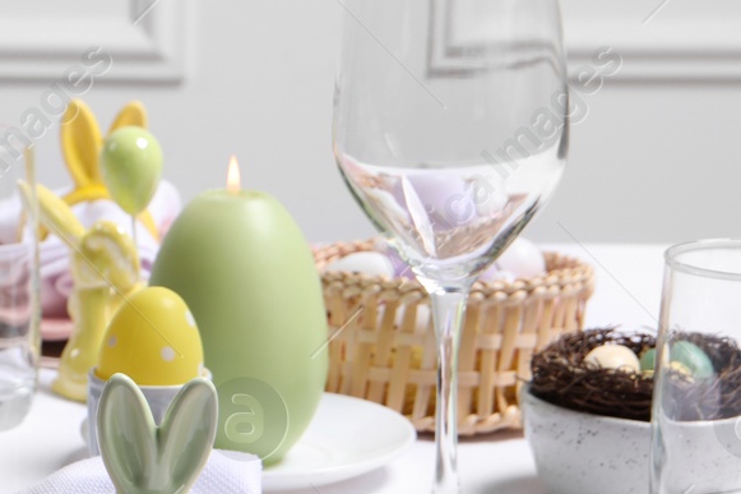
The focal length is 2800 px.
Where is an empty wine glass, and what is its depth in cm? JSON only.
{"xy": [449, 130], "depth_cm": 103.1}
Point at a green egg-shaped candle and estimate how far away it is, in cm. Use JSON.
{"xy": [251, 314], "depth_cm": 119.0}
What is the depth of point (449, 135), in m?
1.031
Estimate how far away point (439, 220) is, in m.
1.050
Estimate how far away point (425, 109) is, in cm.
102.9
